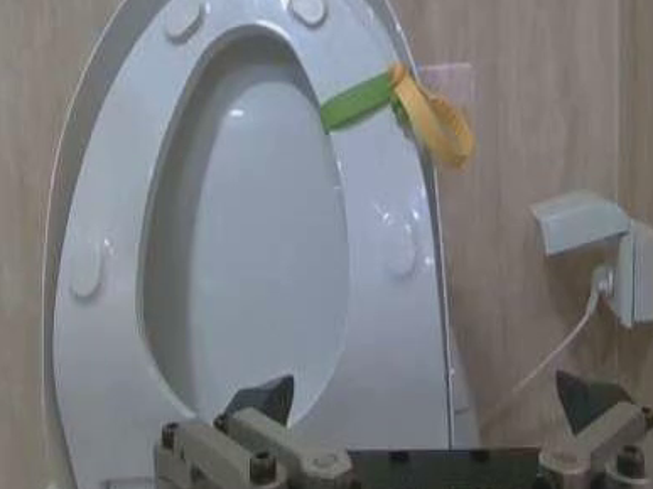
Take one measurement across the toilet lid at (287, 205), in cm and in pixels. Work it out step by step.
Real span ≈ 36.6 cm
Edge pixels: (48, 227), (432, 192)
Apparent span = √((432 − 48)² + (227 − 192)²) = 386 px
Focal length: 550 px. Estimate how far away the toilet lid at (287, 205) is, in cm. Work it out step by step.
Distance from the camera = focal length × real span / apparent span = 550 × 36.6 / 386 = 52.2 cm
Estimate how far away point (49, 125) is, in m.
0.824
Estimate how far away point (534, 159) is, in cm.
80.6
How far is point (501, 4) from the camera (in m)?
0.799
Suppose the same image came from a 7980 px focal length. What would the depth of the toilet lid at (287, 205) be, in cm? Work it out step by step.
Distance from the camera = focal length × real span / apparent span = 7980 × 36.6 / 386 = 756.7 cm
